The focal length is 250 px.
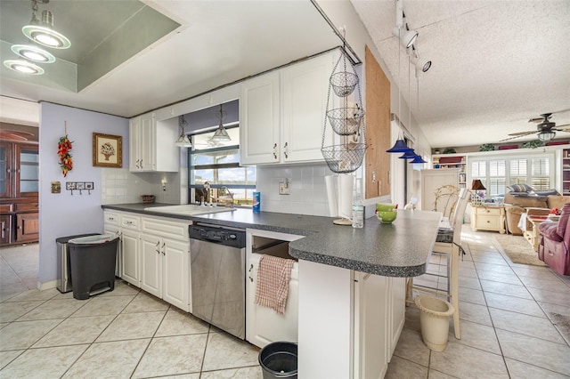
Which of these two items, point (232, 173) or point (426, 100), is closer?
point (232, 173)

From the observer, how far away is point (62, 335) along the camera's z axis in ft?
6.61

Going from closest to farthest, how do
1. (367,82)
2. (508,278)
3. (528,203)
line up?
(367,82) < (508,278) < (528,203)

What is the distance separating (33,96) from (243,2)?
2.98 meters

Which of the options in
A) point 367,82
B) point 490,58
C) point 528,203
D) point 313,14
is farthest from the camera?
point 528,203

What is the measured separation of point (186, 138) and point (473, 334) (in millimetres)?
3469

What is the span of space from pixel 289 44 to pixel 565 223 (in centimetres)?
422

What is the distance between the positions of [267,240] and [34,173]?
243 inches

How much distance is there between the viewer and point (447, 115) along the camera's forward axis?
4633 mm

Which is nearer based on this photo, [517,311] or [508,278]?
[517,311]

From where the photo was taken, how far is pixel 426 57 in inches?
101

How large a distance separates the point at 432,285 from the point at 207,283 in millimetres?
2658

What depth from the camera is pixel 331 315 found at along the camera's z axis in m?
1.08

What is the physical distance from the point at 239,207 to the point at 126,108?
1.98 metres

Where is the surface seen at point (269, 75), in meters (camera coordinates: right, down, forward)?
(-0.13, -0.99, 2.16)

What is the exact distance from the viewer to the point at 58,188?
3.05 metres

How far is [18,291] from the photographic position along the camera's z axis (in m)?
2.88

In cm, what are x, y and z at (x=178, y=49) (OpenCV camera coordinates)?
(-79, -104, 187)

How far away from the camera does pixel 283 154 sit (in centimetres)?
208

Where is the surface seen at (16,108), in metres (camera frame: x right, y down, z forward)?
(-4.24, -1.27, 3.96)

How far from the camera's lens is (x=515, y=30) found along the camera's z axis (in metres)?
2.11

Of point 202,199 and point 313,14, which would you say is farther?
point 202,199

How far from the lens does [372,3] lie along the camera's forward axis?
178cm
